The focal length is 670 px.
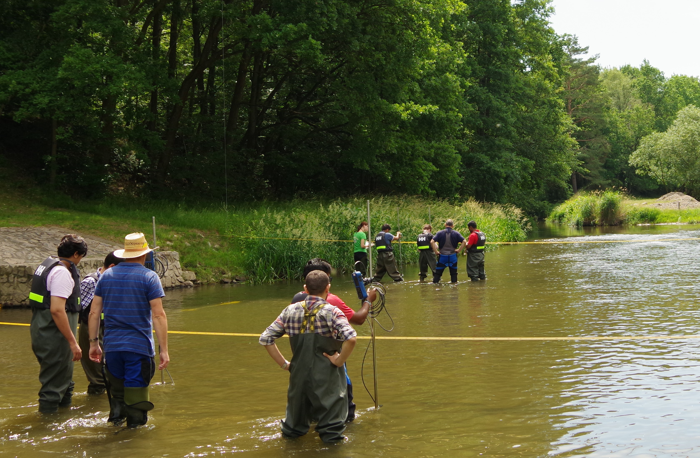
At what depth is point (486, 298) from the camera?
49.1ft

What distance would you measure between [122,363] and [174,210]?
18672 millimetres

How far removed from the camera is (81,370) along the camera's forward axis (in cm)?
916

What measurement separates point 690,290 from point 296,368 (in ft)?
38.9

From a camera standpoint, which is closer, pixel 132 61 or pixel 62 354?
pixel 62 354

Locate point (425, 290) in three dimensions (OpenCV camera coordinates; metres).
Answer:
(1.91, 1.55, 17.00)

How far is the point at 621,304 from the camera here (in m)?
13.2

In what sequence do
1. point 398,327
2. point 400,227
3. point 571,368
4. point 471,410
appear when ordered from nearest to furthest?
point 471,410, point 571,368, point 398,327, point 400,227

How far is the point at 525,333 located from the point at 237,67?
26.1 meters

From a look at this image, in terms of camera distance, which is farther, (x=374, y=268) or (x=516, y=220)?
(x=516, y=220)

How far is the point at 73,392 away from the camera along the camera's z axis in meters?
7.93

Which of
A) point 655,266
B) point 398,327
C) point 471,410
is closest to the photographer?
point 471,410

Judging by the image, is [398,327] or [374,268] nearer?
[398,327]

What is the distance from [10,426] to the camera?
6.52 metres

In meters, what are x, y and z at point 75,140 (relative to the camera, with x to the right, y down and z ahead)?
(-10.48, -3.39, 25.69)

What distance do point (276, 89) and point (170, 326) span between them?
2039 cm

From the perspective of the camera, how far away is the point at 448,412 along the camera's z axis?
655cm

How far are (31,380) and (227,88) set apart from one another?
89.1 ft

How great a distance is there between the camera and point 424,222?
1070 inches

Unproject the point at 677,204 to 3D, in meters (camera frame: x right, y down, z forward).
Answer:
(26.96, -2.02, 55.31)

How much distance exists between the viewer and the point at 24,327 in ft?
42.1

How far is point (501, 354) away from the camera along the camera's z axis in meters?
9.03

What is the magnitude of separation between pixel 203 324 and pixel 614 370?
752cm
